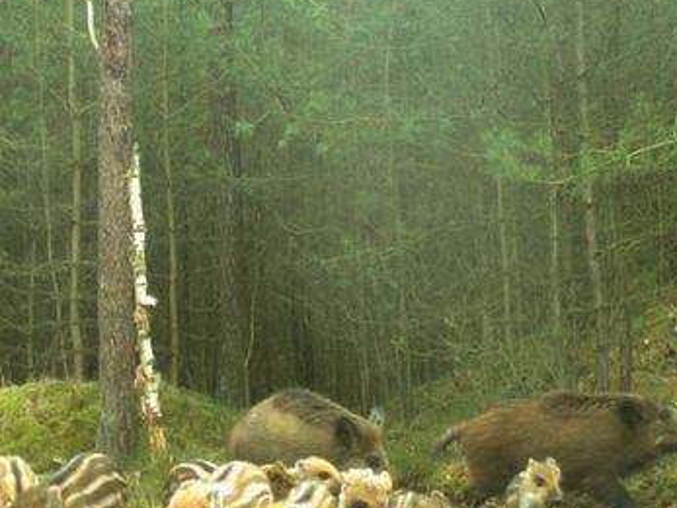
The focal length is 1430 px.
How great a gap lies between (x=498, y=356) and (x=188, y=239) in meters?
8.14

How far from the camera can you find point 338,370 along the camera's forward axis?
1045 inches

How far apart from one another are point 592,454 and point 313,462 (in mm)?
3746

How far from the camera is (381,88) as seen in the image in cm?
1853

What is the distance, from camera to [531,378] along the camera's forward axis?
1529cm

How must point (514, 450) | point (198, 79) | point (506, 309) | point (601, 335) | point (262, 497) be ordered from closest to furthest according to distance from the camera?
1. point (262, 497)
2. point (514, 450)
3. point (601, 335)
4. point (506, 309)
5. point (198, 79)

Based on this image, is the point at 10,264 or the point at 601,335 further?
the point at 10,264

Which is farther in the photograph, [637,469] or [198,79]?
[198,79]

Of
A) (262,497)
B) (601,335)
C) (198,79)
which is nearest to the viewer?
(262,497)

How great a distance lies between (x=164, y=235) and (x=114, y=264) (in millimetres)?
10111

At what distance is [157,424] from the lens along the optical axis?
13.7 metres

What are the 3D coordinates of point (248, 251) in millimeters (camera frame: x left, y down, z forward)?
(1501, -53, 24270)

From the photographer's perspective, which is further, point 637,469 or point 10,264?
point 10,264

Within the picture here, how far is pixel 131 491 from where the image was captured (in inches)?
408

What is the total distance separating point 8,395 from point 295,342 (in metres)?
11.5

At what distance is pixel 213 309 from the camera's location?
78.6 ft

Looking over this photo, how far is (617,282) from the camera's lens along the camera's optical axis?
15398mm

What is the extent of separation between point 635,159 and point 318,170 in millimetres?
11761

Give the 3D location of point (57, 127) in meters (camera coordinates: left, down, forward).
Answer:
(4.36, -1.96, 22.59)

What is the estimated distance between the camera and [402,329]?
61.4ft

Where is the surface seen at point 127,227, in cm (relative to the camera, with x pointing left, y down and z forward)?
(198, -25, 1368)

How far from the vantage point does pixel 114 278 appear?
13799 mm

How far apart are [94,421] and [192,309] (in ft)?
27.9
